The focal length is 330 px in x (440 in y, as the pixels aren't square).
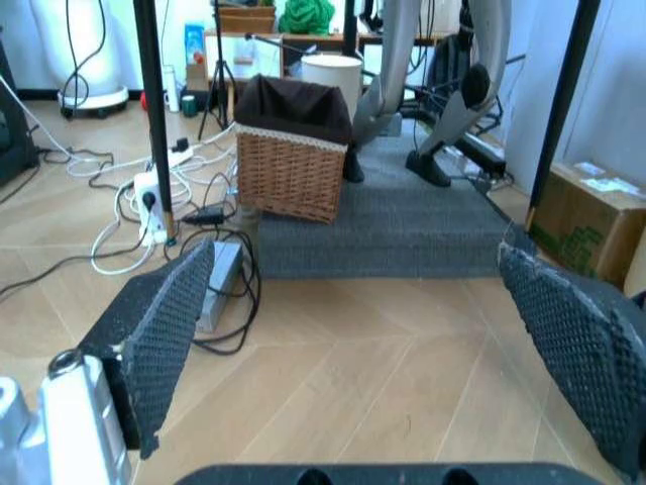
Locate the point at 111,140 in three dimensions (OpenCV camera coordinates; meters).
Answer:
(-1.154, -0.409, 1.785)

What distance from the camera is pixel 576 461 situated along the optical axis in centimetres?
60.7

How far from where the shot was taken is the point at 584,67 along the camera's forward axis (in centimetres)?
117.8

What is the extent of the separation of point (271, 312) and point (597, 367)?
0.820 meters

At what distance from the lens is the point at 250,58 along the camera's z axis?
209.7 centimetres

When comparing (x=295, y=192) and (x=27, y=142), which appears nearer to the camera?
(x=295, y=192)

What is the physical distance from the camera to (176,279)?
9.1 centimetres

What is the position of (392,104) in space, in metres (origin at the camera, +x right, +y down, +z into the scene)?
(0.216, -0.305, 0.979)

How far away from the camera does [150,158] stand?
5.273ft

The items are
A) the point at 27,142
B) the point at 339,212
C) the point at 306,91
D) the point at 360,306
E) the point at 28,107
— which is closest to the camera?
the point at 360,306

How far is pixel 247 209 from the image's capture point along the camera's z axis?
1249mm

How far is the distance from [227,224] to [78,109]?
1544 millimetres

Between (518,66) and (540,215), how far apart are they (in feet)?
3.141

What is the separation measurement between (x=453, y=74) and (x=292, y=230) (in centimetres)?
163.2

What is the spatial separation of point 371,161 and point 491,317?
26.08 inches

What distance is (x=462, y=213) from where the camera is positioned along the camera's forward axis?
1.054m

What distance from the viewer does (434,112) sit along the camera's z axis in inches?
72.86

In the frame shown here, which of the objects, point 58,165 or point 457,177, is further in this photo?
point 58,165

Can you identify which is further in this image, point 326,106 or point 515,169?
point 515,169

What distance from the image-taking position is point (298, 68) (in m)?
2.128

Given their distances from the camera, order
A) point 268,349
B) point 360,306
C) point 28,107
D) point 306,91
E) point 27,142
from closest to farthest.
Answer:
1. point 268,349
2. point 360,306
3. point 306,91
4. point 27,142
5. point 28,107

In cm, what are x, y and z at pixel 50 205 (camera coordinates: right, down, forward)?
(-103.8, -9.8, 124.0)

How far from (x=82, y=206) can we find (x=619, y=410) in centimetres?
154.0
